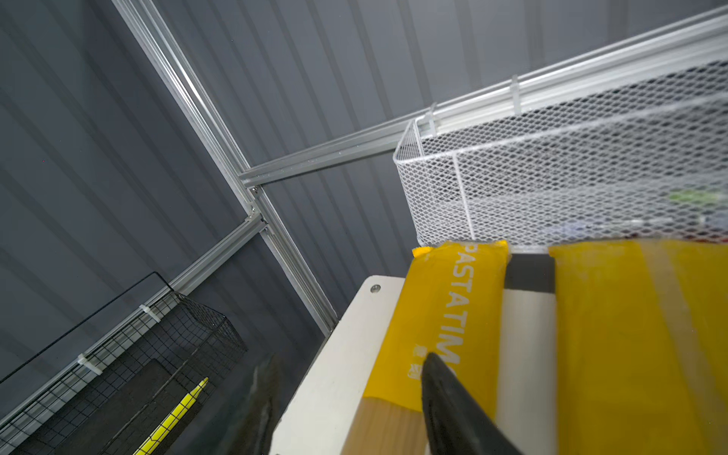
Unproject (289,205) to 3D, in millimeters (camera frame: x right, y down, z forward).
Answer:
(-141, -35, 591)

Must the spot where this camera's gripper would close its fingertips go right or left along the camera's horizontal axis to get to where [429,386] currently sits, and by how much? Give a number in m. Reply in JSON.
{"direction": "right", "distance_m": 0.029}

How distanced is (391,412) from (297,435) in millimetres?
89

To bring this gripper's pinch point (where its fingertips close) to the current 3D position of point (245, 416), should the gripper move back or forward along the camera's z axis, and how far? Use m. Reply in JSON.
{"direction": "back", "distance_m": 0.032}

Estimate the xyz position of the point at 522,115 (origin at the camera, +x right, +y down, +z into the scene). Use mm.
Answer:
(179, -103, 265)

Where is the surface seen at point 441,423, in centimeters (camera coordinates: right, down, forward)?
(2.9, 6.0, 8.1)

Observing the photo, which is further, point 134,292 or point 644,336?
point 134,292

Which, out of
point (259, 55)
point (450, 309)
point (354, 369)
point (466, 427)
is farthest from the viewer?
point (259, 55)

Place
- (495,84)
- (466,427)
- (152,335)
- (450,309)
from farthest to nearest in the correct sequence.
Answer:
(152,335) → (495,84) → (450,309) → (466,427)

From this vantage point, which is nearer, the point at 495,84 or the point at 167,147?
the point at 495,84

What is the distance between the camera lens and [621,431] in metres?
0.107

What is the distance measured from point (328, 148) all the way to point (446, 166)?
239 mm

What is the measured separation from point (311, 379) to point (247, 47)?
0.455 m

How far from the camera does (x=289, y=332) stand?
0.683 metres

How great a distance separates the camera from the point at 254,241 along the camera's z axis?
619mm

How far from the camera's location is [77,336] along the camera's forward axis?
0.378m

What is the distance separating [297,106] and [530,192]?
359 millimetres

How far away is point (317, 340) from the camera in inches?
30.00

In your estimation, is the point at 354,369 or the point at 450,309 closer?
the point at 450,309

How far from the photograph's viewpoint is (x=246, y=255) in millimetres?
602

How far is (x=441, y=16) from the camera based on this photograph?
0.273m

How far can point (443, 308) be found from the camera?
18.9 centimetres

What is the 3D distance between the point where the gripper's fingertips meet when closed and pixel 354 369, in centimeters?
13.6

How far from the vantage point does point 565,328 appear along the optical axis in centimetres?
15.3

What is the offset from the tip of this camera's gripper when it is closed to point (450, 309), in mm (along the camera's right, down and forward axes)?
(74, 9, 92)

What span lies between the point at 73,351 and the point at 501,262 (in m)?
0.578

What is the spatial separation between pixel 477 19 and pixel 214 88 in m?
0.463
